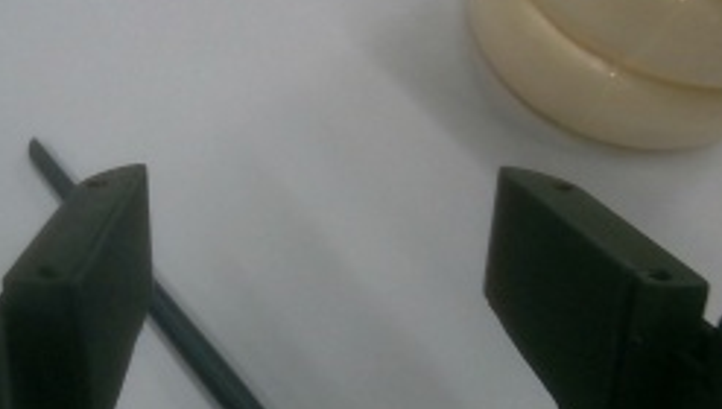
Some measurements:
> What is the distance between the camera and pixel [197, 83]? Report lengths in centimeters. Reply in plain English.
Seen from the camera, pixel [197, 83] lies at a depth of 20 centimeters.
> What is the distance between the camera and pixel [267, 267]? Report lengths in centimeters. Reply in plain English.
Seen from the camera, pixel [267, 267] lies at a depth of 18 centimeters.
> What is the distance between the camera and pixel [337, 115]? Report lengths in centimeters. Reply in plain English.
Seen from the camera, pixel [337, 115] lies at a depth of 20 centimeters.
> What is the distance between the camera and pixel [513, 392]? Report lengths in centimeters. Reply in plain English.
Seen from the camera, pixel [513, 392] lies at a depth of 17 centimeters.
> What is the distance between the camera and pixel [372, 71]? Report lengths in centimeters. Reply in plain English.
Seen from the camera, pixel [372, 71] lies at a depth of 21 centimeters.
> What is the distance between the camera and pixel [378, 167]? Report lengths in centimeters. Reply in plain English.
Seen from the camera, pixel [378, 167] lies at a depth of 20 centimeters.
